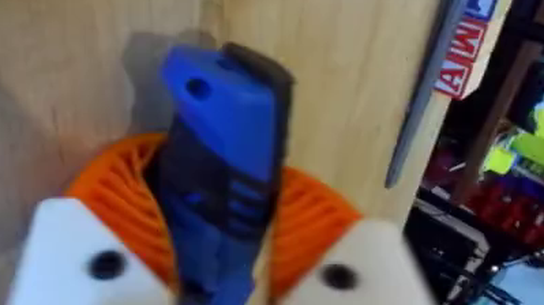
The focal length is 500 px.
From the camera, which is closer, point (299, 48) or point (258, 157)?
point (258, 157)

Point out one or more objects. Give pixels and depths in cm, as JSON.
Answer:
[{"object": "blue screwdriver", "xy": [218, 179], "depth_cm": 16.4}]

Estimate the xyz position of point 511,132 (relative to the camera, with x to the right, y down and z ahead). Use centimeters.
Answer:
(58.1, -4.9, 129.0)

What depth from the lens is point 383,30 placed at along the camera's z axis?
0.996 feet

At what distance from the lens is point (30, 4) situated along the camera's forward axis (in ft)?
0.420

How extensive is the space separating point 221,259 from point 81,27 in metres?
0.090

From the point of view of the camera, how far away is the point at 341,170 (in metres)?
0.358

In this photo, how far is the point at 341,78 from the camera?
29.1 cm

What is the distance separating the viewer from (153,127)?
188 millimetres

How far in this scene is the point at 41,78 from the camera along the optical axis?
0.463 ft

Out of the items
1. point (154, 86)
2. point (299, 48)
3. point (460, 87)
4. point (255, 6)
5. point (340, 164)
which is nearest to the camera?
point (154, 86)

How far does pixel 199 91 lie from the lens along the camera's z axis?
0.522ft

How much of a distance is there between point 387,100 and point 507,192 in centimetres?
286.1

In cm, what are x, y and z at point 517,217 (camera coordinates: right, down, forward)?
(125.6, 33.3, 273.8)

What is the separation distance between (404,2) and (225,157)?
196 millimetres

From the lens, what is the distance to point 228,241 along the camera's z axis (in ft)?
0.565

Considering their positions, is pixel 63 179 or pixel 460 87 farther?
pixel 460 87

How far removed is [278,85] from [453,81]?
0.891 ft
